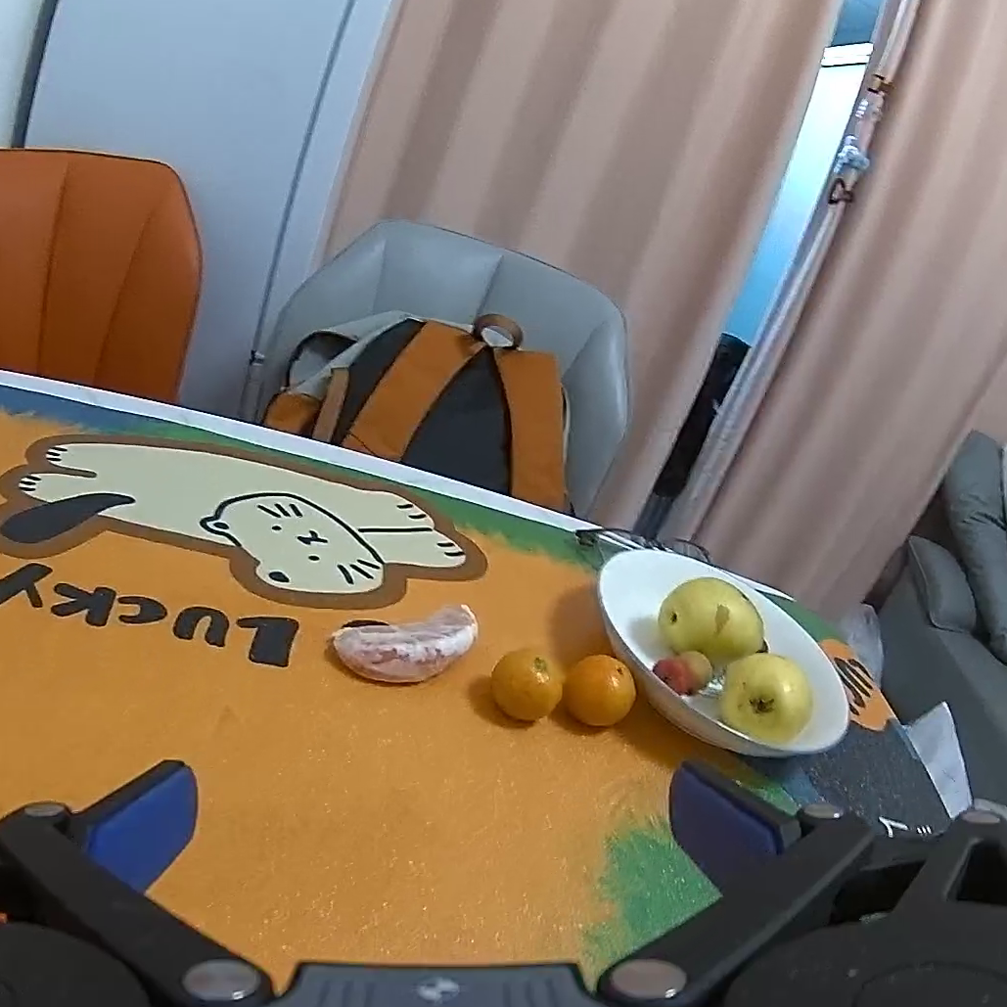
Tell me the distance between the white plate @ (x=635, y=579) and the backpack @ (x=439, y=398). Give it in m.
0.402 m

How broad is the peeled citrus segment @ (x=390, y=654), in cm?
3.3 cm

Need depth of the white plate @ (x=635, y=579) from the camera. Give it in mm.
513 mm

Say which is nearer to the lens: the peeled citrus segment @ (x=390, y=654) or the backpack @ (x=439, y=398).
the peeled citrus segment

